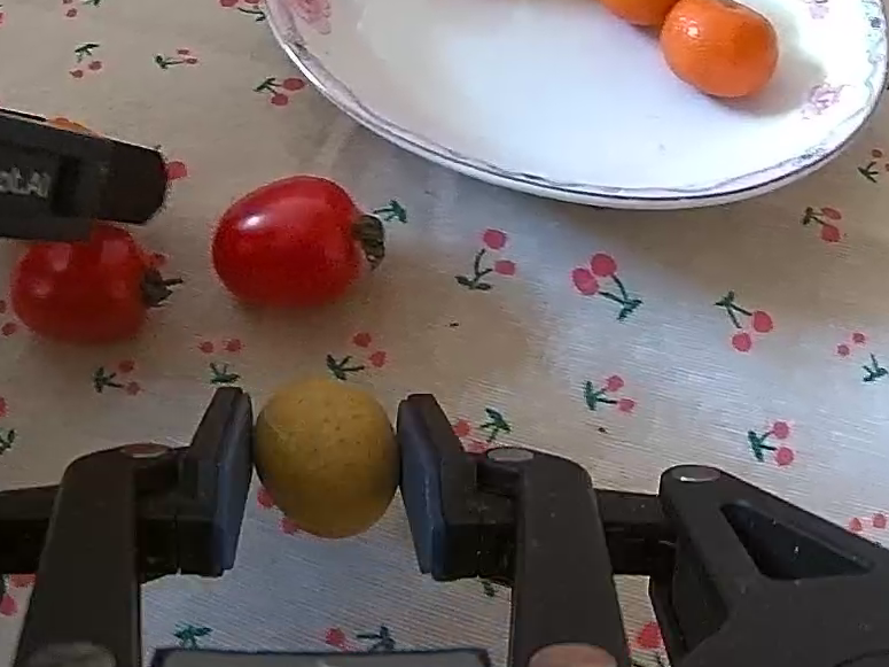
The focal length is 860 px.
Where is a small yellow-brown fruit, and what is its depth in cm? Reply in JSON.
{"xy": [324, 472], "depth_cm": 12.8}
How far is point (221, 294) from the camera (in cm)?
21.1
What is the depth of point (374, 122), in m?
0.19
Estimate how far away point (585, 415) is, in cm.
18.3
